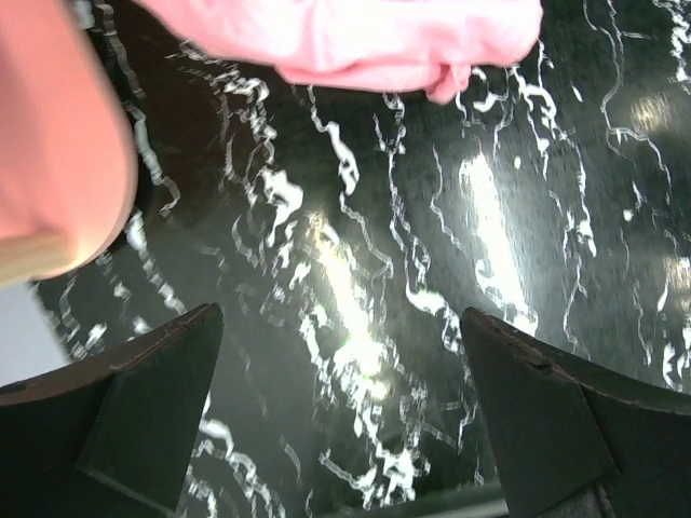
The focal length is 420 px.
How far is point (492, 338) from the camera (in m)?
0.121
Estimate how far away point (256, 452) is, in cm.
37.6
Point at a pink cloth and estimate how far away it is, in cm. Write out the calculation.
Location: (380, 45)
Endpoints: (205, 51), (528, 51)
Size in the image = 528 - 205 = 323 px
True size: about 19.4 cm
Depth = focal length * true size / size in the image = 420 * 19.4 / 323 = 25.2 cm
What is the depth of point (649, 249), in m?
0.309
